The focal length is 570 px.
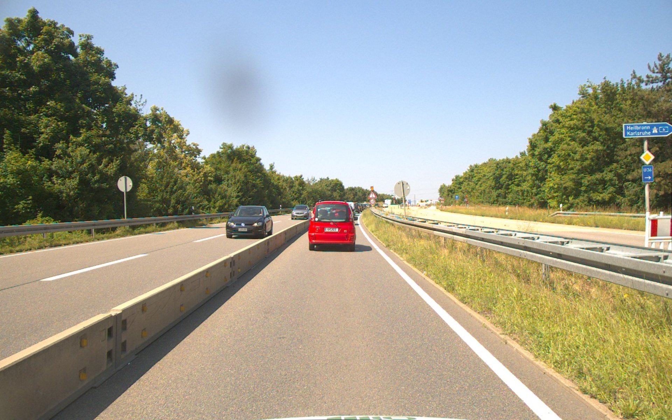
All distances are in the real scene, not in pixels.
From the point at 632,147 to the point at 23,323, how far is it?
44216mm

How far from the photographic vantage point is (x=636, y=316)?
229 inches

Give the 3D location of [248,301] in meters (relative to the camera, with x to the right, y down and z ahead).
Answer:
(-1.49, 1.45, 9.08)

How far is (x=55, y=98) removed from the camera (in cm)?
3344

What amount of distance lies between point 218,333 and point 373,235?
22573 millimetres

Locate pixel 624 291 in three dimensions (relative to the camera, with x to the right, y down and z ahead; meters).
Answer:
(3.25, 0.92, 6.48)

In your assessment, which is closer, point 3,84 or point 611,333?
point 611,333

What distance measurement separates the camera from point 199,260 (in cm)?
1567

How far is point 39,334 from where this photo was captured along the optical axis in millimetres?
6737

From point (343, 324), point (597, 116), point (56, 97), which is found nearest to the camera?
point (343, 324)

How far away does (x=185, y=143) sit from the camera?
6015cm

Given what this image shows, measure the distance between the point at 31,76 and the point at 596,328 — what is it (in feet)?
112

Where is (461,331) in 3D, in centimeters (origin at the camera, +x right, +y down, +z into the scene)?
(147, 147, 695)

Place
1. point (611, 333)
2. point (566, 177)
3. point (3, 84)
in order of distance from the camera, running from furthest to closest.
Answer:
point (566, 177) → point (3, 84) → point (611, 333)

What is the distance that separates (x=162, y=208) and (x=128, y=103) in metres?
9.17

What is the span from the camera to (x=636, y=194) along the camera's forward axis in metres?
43.5

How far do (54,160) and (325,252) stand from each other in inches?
895

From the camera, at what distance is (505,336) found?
6.61m

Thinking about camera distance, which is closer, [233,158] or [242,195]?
[242,195]

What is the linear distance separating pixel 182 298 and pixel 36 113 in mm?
30100

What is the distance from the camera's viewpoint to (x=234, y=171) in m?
69.5

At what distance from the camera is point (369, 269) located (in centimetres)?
1385
